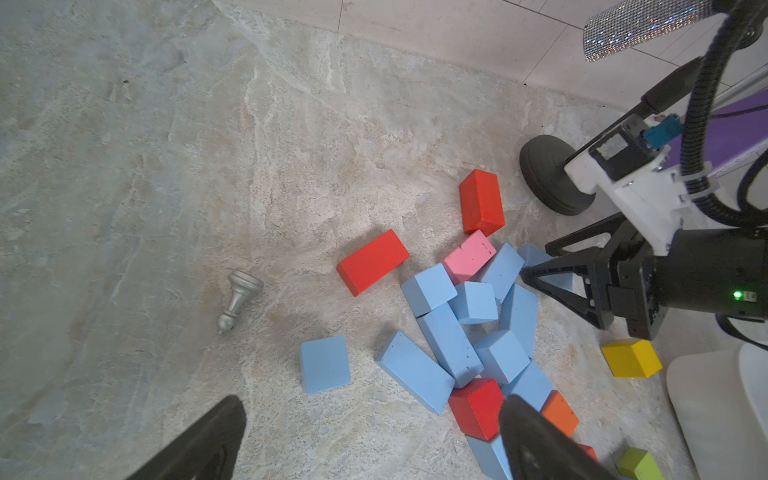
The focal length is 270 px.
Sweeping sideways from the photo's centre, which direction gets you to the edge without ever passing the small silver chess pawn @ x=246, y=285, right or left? right
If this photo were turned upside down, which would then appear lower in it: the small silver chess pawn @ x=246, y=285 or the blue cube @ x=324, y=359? the small silver chess pawn
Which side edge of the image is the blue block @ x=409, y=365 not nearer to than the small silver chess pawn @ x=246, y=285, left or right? left
